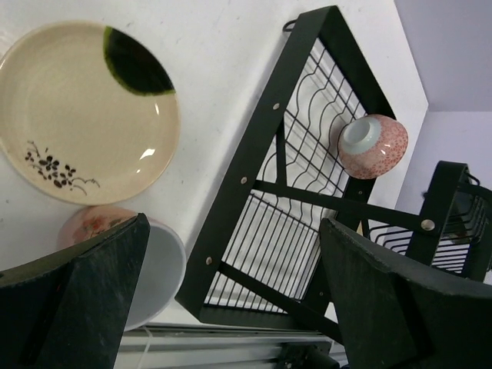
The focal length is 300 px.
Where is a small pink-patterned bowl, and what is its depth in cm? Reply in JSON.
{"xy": [373, 142], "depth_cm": 46.6}
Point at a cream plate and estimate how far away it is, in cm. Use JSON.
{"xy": [89, 114], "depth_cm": 26.2}
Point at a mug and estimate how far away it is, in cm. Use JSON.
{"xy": [161, 277], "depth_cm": 24.5}
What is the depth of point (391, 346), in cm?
7.6
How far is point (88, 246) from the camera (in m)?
0.102
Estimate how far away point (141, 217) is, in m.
0.144
